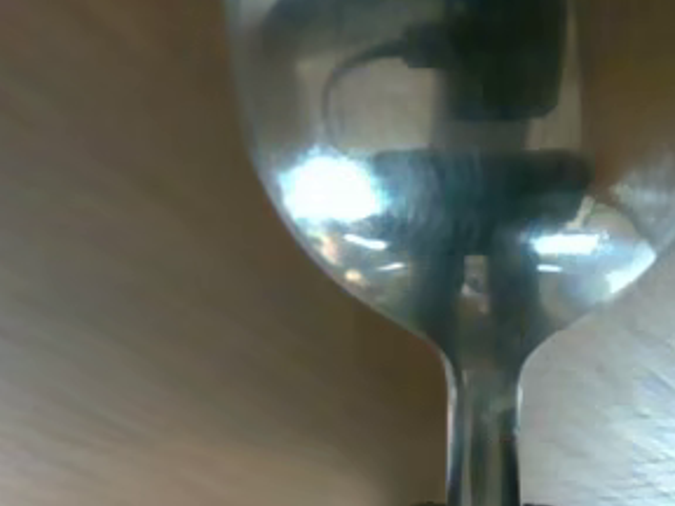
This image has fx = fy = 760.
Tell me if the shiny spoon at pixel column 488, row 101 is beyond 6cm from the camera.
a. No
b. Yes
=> b
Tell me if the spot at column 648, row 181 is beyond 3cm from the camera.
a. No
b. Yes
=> b
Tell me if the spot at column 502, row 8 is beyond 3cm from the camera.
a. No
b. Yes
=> b
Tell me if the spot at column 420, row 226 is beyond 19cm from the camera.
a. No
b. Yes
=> a
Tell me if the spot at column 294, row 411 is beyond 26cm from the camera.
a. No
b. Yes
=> a
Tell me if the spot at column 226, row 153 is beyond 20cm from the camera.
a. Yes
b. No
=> b
